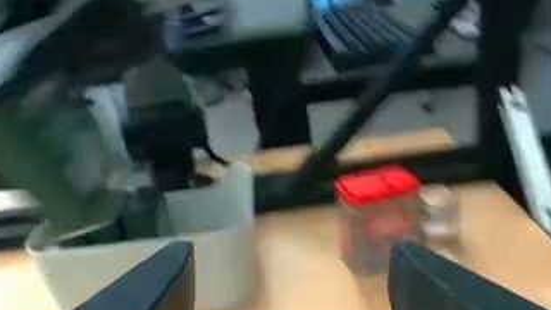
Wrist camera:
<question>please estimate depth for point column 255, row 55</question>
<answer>877 millimetres</answer>
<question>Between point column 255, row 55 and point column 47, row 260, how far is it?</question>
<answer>518 millimetres</answer>
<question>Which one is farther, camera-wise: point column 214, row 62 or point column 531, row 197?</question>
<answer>point column 214, row 62</answer>
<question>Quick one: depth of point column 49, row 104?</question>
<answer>244 millimetres</answer>
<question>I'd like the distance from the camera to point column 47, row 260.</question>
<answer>446 millimetres</answer>
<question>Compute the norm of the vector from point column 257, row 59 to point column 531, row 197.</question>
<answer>464 millimetres</answer>
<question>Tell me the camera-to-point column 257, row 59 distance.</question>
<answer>878 millimetres</answer>
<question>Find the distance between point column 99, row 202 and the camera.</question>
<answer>262 millimetres</answer>
